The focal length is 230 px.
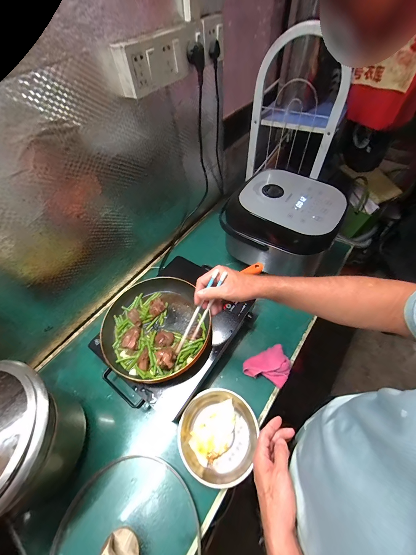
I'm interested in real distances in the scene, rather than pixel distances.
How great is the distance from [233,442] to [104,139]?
0.777 meters

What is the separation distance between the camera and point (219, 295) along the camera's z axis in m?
0.414

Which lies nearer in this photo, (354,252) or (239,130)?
(239,130)

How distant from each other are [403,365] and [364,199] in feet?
3.180

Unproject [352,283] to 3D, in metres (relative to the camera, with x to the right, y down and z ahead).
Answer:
(0.243, 0.010, 0.380)

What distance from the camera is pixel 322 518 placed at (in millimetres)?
272

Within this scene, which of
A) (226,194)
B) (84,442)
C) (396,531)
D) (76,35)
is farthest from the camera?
(226,194)

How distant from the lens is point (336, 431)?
329 millimetres

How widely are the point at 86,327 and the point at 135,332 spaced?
0.804 feet

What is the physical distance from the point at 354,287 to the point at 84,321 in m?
0.757

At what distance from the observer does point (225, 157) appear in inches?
39.22

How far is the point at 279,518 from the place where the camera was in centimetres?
32.2

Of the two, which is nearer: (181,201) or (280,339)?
(280,339)

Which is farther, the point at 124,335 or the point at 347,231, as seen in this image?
the point at 347,231

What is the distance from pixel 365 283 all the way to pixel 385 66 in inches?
32.32

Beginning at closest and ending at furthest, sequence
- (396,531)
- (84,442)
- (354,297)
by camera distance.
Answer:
(396,531), (354,297), (84,442)

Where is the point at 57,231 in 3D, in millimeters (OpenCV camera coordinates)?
(-359, -110, 540)

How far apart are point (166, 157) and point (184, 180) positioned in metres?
0.135

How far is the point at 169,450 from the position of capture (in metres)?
0.537

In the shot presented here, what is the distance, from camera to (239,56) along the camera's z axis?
85.7 cm

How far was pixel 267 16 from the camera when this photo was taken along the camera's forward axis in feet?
2.839

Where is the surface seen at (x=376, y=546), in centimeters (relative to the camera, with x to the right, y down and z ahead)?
(14.6, 23.4, 19.7)

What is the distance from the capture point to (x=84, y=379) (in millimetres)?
689
